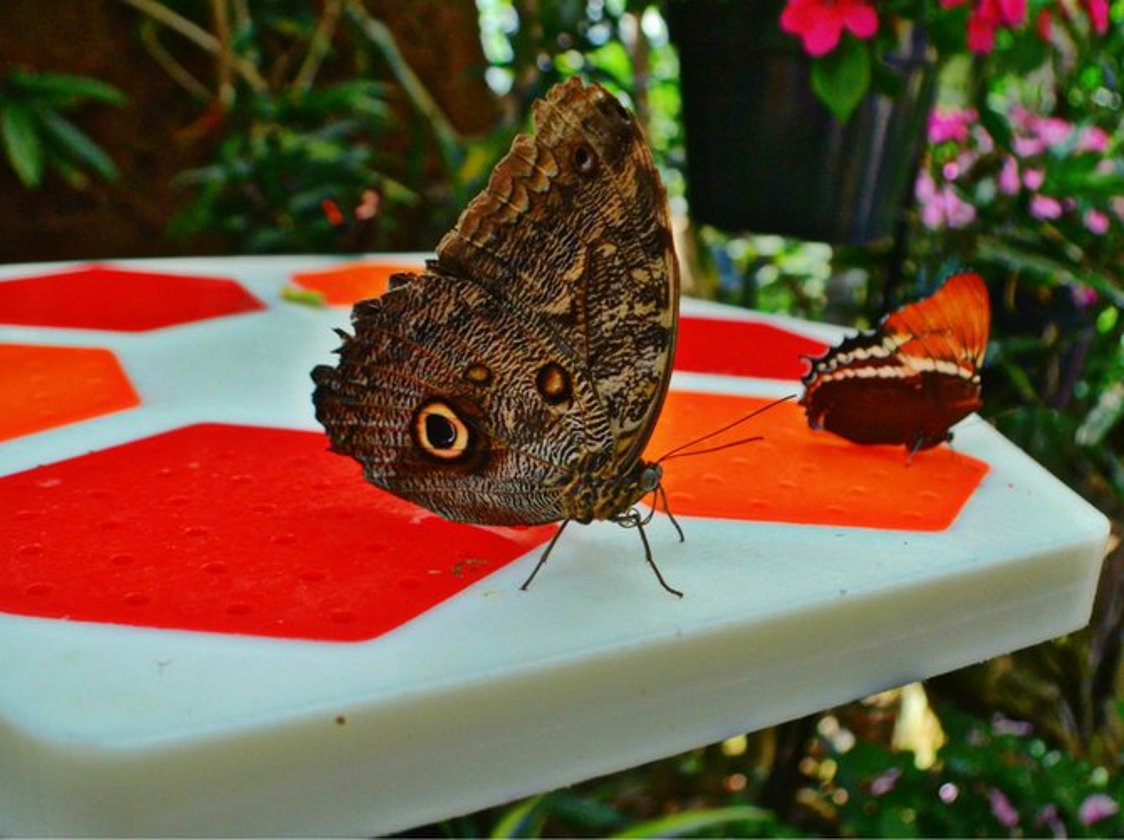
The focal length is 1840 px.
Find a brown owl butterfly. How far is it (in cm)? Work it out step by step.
Location: (524, 336)
Endpoints: (438, 512), (629, 114)
Span in the image = √((629 − 438)² + (512 − 114)²) = 441 px
True span ≈ 8.3 cm
Depth = focal length × true span ÷ span in the image = 1840 × 8.3 ÷ 441 = 34.6 cm
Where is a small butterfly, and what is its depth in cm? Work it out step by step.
Location: (906, 371)
Endpoints: (814, 428), (990, 311)
Span in the image = √((990 − 814)² + (428 − 311)²) = 211 px
True span ≈ 4.5 cm
Depth = focal length × true span ÷ span in the image = 1840 × 4.5 ÷ 211 = 39.2 cm
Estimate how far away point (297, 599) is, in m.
0.32
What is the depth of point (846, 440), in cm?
40.9
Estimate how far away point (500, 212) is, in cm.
33.9
